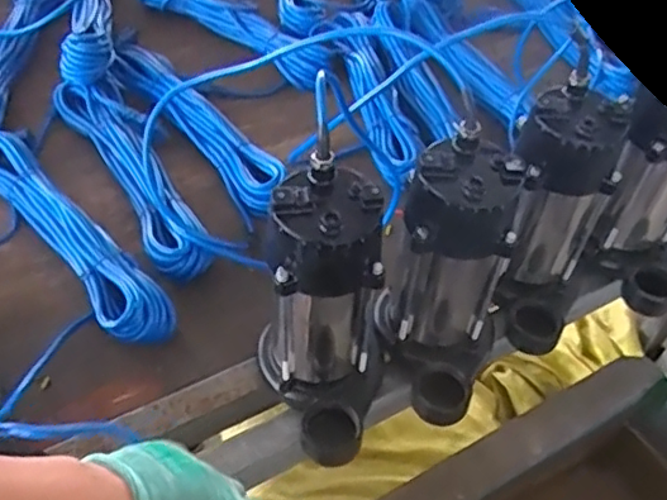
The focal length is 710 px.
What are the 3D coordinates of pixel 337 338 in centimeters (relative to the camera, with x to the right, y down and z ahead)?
(0.4, 8.3, 65.9)

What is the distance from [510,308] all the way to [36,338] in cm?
48.8

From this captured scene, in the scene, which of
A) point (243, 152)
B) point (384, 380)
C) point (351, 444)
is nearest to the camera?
point (351, 444)

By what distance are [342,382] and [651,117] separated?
39.1 cm

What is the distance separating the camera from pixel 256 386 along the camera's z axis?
689 mm

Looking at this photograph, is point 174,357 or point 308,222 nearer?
point 308,222

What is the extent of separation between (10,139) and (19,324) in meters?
0.24

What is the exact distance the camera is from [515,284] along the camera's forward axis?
29.57 inches

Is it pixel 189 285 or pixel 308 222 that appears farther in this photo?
pixel 189 285

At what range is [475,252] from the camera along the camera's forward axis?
0.59 metres

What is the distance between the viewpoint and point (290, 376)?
2.117ft

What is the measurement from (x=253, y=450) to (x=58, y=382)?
20.2 cm

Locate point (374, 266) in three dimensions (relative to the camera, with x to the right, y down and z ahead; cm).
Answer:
(3.2, 1.3, 55.1)

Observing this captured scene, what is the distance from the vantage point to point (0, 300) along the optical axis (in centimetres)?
75.0

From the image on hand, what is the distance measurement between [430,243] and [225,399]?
257mm

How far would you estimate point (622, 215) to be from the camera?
0.75m

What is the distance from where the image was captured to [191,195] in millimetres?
866

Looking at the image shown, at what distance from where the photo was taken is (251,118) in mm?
986

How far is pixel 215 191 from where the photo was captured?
2.833ft

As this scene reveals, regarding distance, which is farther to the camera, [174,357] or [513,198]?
[174,357]

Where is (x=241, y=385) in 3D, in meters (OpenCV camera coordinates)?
(-0.090, 0.132, 0.687)

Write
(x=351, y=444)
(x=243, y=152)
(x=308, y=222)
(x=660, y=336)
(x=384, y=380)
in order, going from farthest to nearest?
(x=660, y=336) > (x=243, y=152) > (x=384, y=380) > (x=351, y=444) > (x=308, y=222)

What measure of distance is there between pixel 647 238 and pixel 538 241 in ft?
0.48
